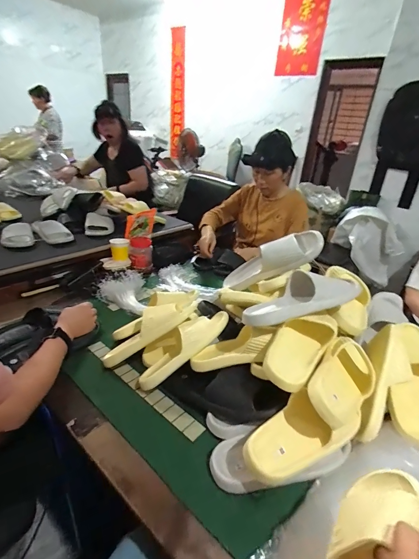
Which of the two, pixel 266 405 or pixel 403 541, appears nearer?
pixel 403 541

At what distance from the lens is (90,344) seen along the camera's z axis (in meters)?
0.79

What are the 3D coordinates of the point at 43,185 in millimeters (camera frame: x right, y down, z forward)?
(-894, -502, 1627)

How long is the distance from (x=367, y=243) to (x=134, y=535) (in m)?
1.91

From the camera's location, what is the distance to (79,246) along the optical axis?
110.2 cm

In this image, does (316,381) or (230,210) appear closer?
(316,381)

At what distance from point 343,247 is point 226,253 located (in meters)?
1.15

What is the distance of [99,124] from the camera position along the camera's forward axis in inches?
67.97

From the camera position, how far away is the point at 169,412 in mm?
629

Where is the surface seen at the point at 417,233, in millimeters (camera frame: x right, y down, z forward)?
(1454, -319, 2114)

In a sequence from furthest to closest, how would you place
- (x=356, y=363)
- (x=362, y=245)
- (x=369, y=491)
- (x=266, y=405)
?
1. (x=362, y=245)
2. (x=356, y=363)
3. (x=266, y=405)
4. (x=369, y=491)

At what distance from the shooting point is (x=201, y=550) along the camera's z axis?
1.420ft

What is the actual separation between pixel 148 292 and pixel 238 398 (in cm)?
55.2

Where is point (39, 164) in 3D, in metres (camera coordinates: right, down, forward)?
(-1.009, -0.684, 1.800)

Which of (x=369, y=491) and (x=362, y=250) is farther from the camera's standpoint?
(x=362, y=250)

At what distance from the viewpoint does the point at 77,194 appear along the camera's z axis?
129.0 cm

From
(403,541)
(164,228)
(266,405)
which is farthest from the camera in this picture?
(164,228)

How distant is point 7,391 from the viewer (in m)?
0.51

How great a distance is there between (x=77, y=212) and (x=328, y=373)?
3.844ft

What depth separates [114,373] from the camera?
722mm

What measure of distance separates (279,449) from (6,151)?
2003 millimetres

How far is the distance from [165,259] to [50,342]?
68.3 cm

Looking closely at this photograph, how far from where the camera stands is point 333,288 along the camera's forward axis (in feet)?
2.01
